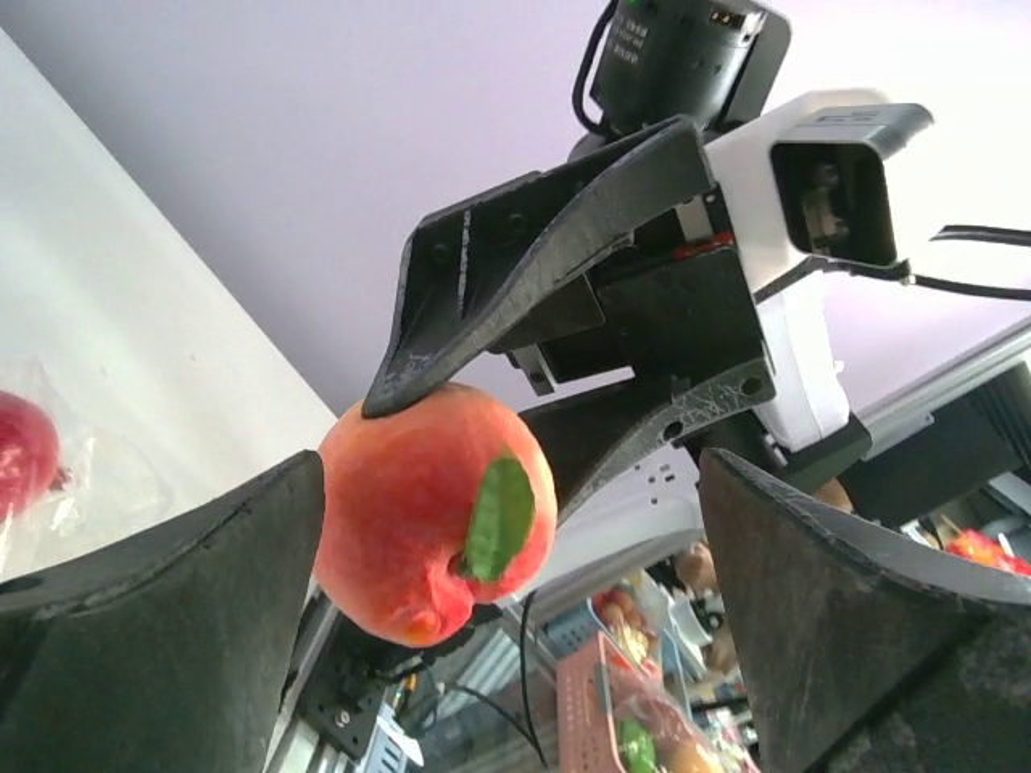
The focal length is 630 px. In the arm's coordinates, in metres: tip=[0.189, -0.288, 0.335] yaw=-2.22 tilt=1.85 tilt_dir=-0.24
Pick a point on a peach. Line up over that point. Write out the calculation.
Peach: at (406, 471)
Where the gripper would land: (455, 502)
Error right in the image ~ -0.013 m
Error up in the image ~ 0.005 m
Image right, in the arm's axes = (cos(yaw), sin(yaw)) = (cos(-2.22), sin(-2.22)) = (-0.605, -0.797)
Image up, in the arm's axes = (-sin(yaw), cos(yaw)) = (0.797, -0.605)
Move = error right * image right + error up * image up = -0.013 * (-0.605, -0.797) + 0.005 * (0.797, -0.605) = (0.012, 0.007) m
Goal = tip + move = (0.189, -0.288) + (0.012, 0.007) = (0.201, -0.281) m
Length of the move = sqrt(0.012**2 + 0.007**2) = 0.014 m
Lined up already (within 0.02 m)? 0.014 < 0.02, so yes
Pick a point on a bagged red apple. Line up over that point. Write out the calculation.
Bagged red apple: at (81, 490)
Where the gripper would land: (455, 502)
Error right in the image ~ -0.058 m
Error up in the image ~ 0.220 m
Image right, in the arm's axes = (cos(yaw), sin(yaw)) = (cos(-2.22), sin(-2.22)) = (-0.605, -0.797)
Image up, in the arm's axes = (-sin(yaw), cos(yaw)) = (0.797, -0.605)
Move = error right * image right + error up * image up = -0.058 * (-0.605, -0.797) + 0.220 * (0.797, -0.605) = (0.210, -0.087) m
Goal = tip + move = (0.189, -0.288) + (0.210, -0.087) = (0.399, -0.375) m
Length of the move = sqrt(0.210**2 + (-0.087)**2) = 0.227 m
Lined up already (within 0.02 m)? 0.227 >= 0.02, so no
